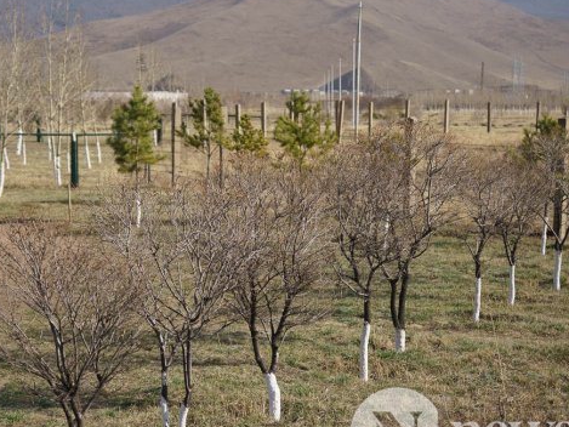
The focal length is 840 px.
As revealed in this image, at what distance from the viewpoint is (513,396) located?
38.2ft

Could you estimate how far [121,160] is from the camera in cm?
2880

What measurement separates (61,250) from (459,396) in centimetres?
630

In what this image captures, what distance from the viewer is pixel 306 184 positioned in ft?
46.9

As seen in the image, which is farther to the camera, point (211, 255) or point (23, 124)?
point (23, 124)

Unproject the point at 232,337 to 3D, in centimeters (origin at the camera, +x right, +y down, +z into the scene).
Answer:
(-98, 235, 1572)

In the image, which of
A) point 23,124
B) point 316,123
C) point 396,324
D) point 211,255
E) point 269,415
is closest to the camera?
point 211,255

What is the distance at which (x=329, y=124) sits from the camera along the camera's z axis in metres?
29.1

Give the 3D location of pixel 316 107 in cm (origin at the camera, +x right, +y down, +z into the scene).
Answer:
(109, -375, 2987)

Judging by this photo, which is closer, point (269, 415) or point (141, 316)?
point (141, 316)

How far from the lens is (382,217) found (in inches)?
521

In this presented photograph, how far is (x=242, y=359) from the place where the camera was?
14301 millimetres

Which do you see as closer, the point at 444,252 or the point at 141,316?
the point at 141,316

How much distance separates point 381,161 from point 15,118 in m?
31.3

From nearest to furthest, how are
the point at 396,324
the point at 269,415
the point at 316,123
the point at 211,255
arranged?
the point at 211,255, the point at 269,415, the point at 396,324, the point at 316,123

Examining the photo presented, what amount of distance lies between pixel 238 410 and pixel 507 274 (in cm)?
1104

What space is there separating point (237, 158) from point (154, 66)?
162ft

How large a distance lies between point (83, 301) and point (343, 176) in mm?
6741

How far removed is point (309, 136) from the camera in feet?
92.1

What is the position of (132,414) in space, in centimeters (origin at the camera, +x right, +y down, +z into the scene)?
(-211, 280, 1147)

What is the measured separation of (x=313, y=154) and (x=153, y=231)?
15318mm

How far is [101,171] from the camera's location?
3885cm

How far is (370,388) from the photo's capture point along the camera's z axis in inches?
487
